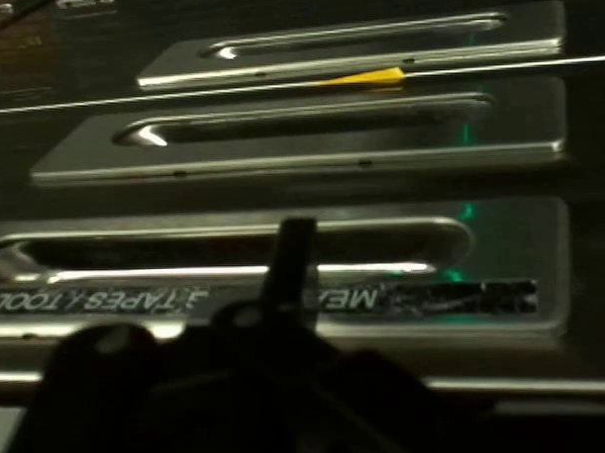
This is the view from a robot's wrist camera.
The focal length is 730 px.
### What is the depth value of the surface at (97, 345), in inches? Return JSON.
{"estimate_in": 4.3}

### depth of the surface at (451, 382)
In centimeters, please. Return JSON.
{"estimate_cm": 16.7}

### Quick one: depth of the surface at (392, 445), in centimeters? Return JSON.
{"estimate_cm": 8.0}

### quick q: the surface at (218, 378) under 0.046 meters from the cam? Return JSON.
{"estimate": false}

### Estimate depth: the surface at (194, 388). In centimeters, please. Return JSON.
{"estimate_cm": 11.5}

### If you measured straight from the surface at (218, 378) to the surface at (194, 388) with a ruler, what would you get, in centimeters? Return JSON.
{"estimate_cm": 0.4}

